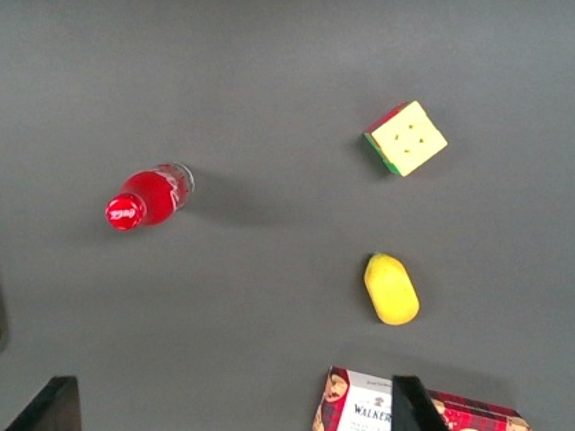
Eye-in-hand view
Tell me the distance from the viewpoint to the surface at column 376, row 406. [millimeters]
about 608mm

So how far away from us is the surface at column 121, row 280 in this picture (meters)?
about 0.614m

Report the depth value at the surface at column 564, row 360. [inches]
about 25.6in

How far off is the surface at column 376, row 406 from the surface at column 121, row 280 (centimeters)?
about 32.8cm

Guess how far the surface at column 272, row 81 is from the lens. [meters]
about 0.580m

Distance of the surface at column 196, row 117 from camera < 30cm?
no

